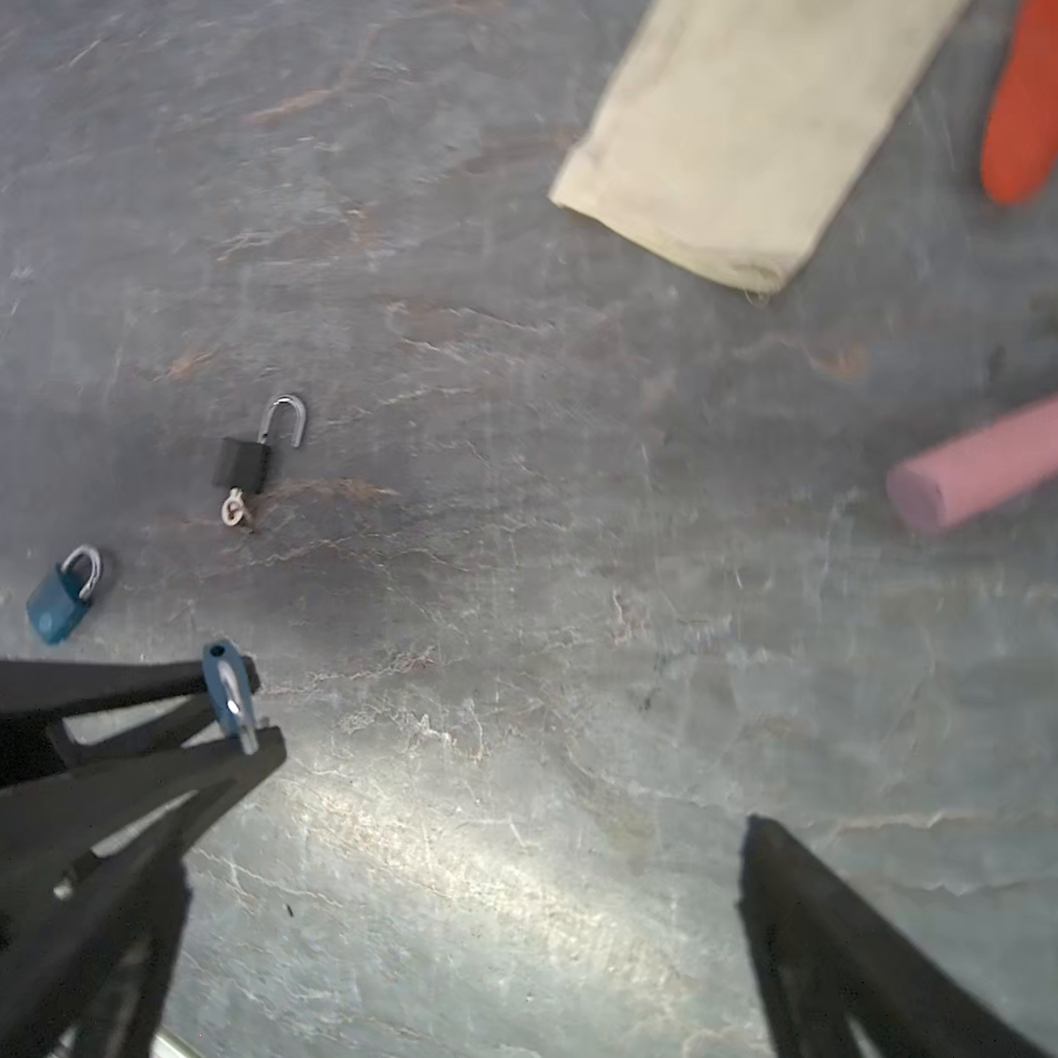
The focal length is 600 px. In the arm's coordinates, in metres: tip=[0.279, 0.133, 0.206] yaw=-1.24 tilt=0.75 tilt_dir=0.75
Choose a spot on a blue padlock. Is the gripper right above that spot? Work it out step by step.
Blue padlock: pixel (58, 605)
Going straight down, the gripper lands at: (608, 718)
Error right in the picture ≈ -0.347 m
Error up in the picture ≈ 0.056 m
Picture right, in the arm's axes = (cos(yaw), sin(yaw)) = (cos(-1.24), sin(-1.24)) = (0.325, -0.946)
Picture up, in the arm's axes = (-sin(yaw), cos(yaw)) = (0.946, 0.325)
Move = error right × picture right + error up × picture up = -0.347 × (0.325, -0.946) + 0.056 × (0.946, 0.325) = (-0.060, 0.346) m
New position = tip + move = (0.279, 0.133) + (-0.060, 0.346) = (0.219, 0.479) m
Length of the move = √((-0.060)² + 0.346²) = 0.351 m
Lined up (within 0.02 m)? 0.351 ≥ 0.02, so no
